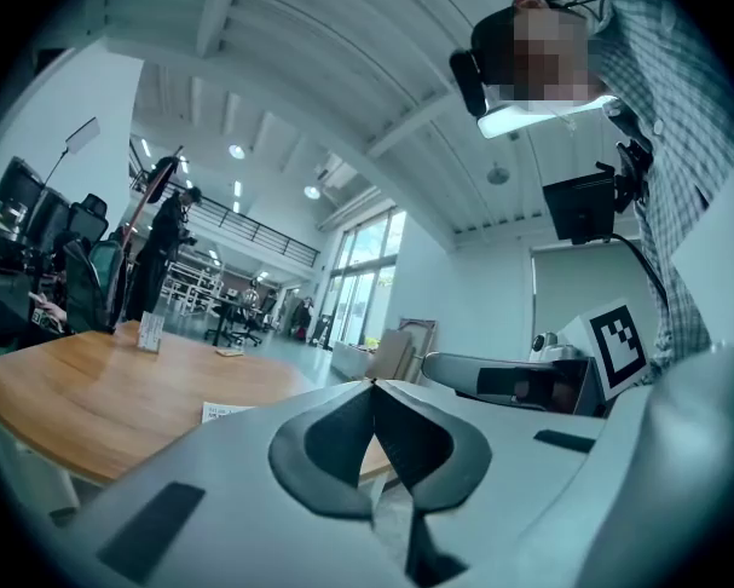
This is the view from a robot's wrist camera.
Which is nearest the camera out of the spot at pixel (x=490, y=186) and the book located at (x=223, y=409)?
book located at (x=223, y=409)
